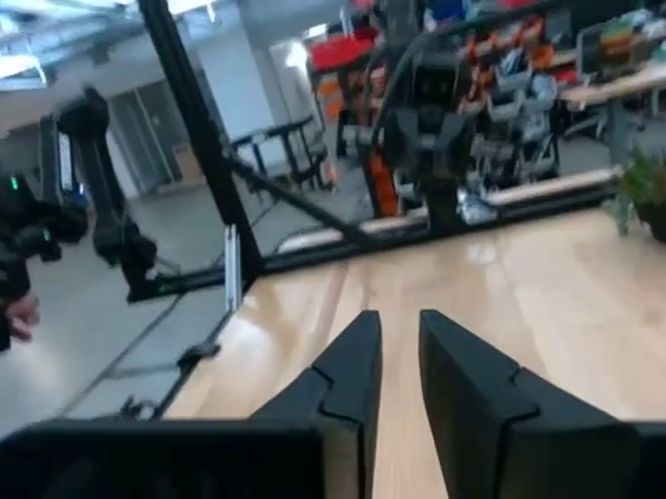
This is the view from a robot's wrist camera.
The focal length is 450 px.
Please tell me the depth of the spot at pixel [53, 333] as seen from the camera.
332.9 cm or so.
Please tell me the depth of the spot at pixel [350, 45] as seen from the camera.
244.7 cm or so.
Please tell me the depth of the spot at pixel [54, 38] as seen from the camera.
474.1 cm or so.
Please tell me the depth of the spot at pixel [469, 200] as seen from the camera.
76.2 cm or so.
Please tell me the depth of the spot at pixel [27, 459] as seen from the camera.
3.7 cm or so.
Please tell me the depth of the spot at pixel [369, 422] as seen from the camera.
6.8 cm or so.
